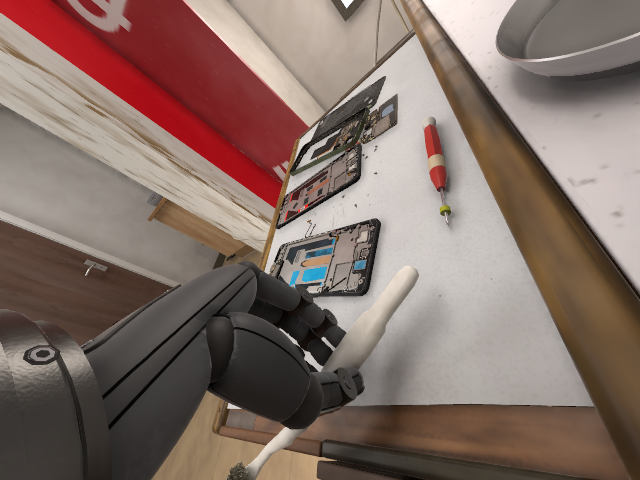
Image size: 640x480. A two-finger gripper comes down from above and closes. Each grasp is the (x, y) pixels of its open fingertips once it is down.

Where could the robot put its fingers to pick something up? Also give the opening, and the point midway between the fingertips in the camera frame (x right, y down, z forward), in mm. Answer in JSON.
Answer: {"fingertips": [[424, 221], [474, 214]], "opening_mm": 34, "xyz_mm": [91, -16, 176]}

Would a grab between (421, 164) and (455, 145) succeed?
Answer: Yes

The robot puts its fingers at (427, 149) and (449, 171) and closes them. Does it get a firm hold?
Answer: No

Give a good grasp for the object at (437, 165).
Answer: [[418, 170], [459, 149]]

